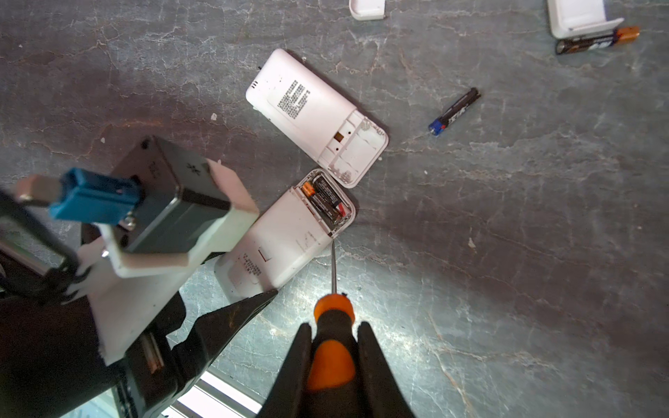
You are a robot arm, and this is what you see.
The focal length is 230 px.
Depth of the loose battery @ 454,112 from the viewer? A rough figure will do. Say it as you would aloud.
Eighteen centimetres
Depth of the orange-and-black screwdriver @ 333,307 from the viewer? A rough figure will do. Say it as you would aloud.
Nine centimetres
Depth of the point at 265,296 from the viewer? A rough figure will do. Say it as you would aloud.
Eighteen centimetres
